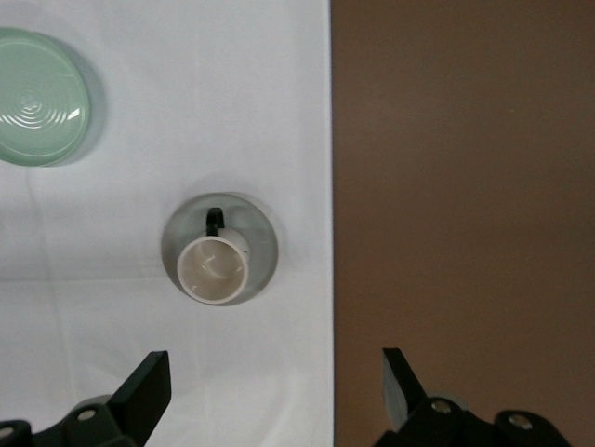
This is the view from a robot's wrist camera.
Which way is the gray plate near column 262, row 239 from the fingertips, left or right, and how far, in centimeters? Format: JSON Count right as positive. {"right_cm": -4.4}
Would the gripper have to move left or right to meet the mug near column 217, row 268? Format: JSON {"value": "left"}
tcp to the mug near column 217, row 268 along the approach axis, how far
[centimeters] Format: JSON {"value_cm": 41.4}
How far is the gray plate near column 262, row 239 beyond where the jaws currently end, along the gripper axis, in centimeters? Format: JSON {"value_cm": 41.0}
